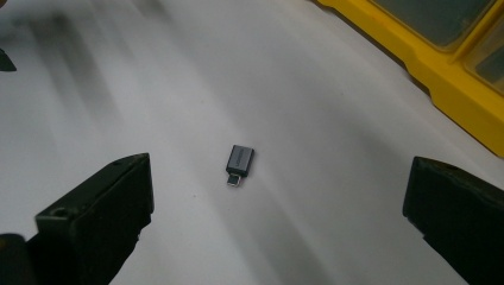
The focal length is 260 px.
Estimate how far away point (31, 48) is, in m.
0.251
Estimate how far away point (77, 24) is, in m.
0.259
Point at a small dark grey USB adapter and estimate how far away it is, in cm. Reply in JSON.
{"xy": [241, 153], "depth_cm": 17.1}
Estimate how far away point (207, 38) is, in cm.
23.0
